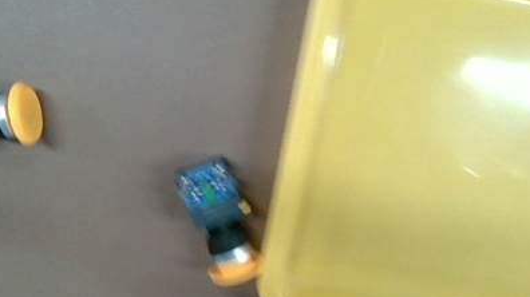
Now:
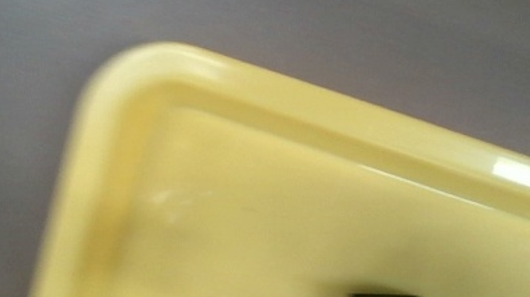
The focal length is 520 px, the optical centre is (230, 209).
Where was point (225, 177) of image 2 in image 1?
[400, 13]
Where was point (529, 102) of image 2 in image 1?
out of view
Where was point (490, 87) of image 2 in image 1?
out of view
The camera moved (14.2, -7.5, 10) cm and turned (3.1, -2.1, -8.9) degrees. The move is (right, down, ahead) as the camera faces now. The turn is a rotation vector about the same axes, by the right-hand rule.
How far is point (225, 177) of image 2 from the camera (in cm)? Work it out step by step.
Same point in image 1: (400, 13)
Lens distortion: small
Without the rotation = (400, 13) rotated by (-3.1, 2.1, 8.9) degrees = (444, 72)
Disparity in x = 444 - 225 = 219 px
Pixels from centre = 444 - 230 = 214 px
Depth = (focal length × move right - pixels from centre × move ahead) / disparity = (520 × 14.2 - 214 × 10) / 219 = (7384 - 2140) / 219 = 5244 / 219 = 23.9 cm
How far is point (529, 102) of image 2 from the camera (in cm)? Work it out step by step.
Same point in image 1: out of view, so can't triangulate
Depth by eye ≈ 22.3 cm
